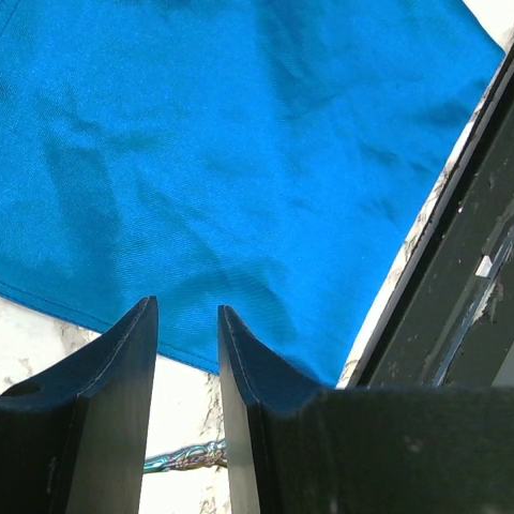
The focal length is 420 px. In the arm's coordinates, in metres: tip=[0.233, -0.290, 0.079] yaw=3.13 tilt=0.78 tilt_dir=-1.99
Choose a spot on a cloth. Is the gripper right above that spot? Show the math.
Cloth: pixel (197, 154)
Where the gripper would land: (143, 280)
Gap right in the image ~ 0.027 m
Gap up in the image ~ 0.059 m
Image right, in the arm's axes = (cos(yaw), sin(yaw)) = (cos(3.13), sin(3.13)) = (-1.000, 0.012)
Image up, in the arm's axes = (-sin(yaw), cos(yaw)) = (-0.012, -1.000)
Move = gap right * image right + gap up * image up = 0.027 * (-1.000, 0.012) + 0.059 * (-0.012, -1.000) = (-0.028, -0.059) m
Target = tip + move = (0.233, -0.290) + (-0.028, -0.059) = (0.205, -0.349) m
Distance to move = sqrt((-0.028)**2 + (-0.059)**2) = 0.065 m
Lined up (within 0.02 m)? 0.065 >= 0.02, so no
